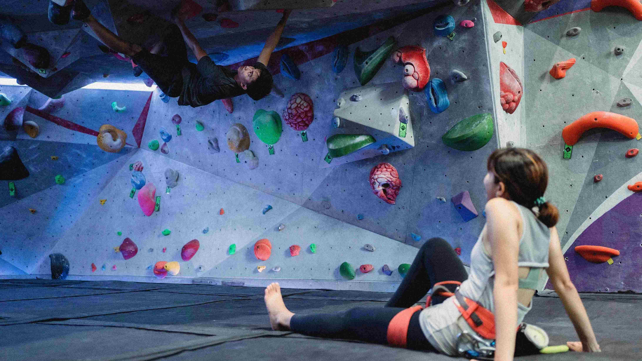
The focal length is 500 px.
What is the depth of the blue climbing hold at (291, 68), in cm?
454.7
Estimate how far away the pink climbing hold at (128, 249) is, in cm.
569.5
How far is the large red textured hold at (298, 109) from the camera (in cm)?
452.3
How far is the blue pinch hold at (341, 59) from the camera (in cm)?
421.5
